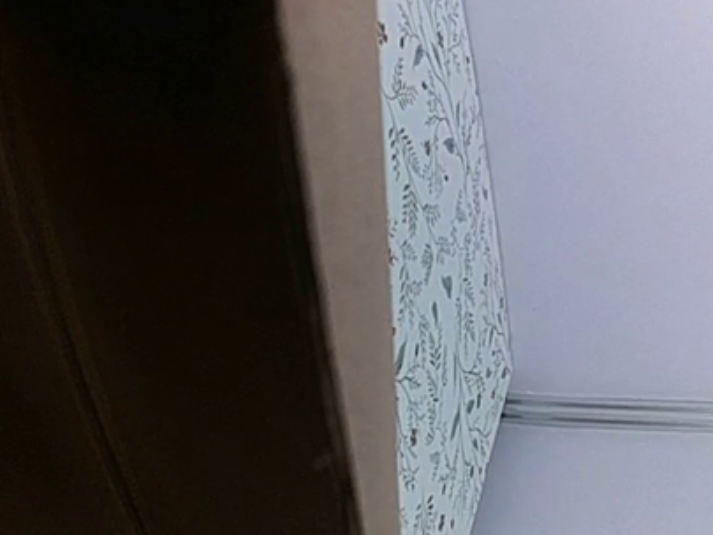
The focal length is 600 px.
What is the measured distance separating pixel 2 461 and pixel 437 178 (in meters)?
0.392

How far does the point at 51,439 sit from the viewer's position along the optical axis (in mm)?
135

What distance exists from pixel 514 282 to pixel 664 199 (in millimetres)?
209

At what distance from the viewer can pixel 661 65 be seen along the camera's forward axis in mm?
511

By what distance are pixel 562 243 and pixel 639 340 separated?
169 mm

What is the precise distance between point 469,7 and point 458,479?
1.509 feet

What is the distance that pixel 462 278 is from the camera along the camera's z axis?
53.1 cm

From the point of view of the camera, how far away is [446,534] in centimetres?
50.1

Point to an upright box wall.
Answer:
(331, 308)

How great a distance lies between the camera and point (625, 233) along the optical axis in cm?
62.0

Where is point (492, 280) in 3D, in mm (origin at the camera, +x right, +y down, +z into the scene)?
(148, 14, 646)

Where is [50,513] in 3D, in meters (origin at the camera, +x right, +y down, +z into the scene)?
(-0.081, 0.063, 0.134)

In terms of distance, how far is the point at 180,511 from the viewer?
14.2 cm

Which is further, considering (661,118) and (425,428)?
(661,118)

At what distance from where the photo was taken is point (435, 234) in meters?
0.462

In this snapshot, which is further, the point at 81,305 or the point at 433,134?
the point at 433,134

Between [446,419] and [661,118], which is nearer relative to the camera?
[446,419]

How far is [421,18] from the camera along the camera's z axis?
430mm
